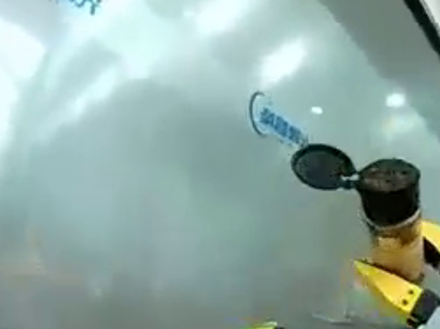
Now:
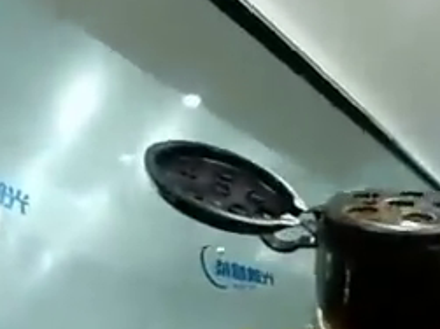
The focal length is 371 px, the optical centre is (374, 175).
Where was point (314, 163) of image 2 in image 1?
[373, 54]
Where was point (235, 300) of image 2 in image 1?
[272, 151]
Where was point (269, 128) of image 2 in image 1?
[343, 7]
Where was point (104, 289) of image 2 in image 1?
[149, 106]
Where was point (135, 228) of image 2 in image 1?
[196, 59]
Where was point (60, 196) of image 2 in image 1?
[131, 10]
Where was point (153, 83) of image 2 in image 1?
out of view
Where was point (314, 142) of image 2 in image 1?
[380, 34]
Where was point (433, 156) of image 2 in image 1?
out of view
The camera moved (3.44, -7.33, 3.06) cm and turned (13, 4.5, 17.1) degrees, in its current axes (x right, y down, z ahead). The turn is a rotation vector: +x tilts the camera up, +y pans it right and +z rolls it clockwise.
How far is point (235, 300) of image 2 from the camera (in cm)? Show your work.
In image 1: (272, 151)
Lens distortion: too large to triangulate
Depth by eye ≈ 80.6 cm
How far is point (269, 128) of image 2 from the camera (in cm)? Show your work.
In image 1: (343, 7)
Lens distortion: too large to triangulate
Depth by eye ≈ 124.6 cm
